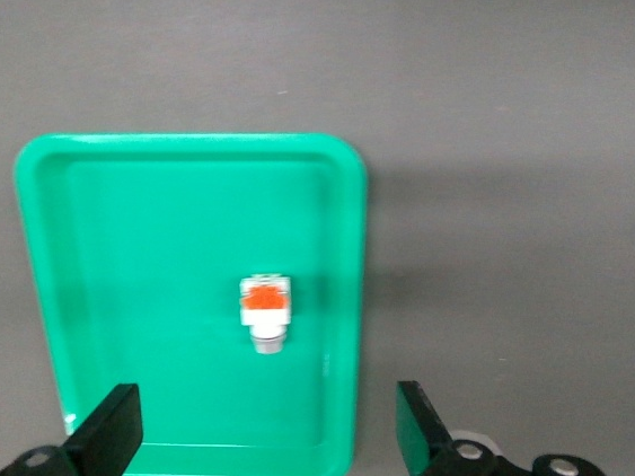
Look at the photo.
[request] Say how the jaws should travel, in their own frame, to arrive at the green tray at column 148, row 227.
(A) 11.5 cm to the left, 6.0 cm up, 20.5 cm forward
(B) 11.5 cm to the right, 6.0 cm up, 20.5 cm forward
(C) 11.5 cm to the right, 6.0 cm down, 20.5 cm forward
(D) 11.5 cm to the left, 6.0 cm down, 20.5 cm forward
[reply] A
